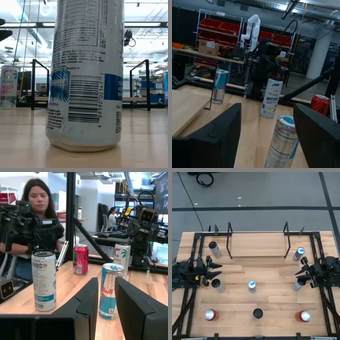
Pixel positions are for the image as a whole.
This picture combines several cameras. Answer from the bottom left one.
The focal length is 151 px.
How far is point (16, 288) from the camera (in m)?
0.471
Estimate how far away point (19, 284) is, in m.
0.491
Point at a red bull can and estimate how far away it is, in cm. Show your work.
Location: (106, 280)
Endpoints: (107, 319), (113, 263)
Apparent span = √((113 − 107)² + (319 − 263)²) = 56 px
Real span ≈ 14.0 cm
Depth = focal length × real span ÷ apparent span = 151 × 14.0 ÷ 56 = 37.8 cm
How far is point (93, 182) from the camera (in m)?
4.703
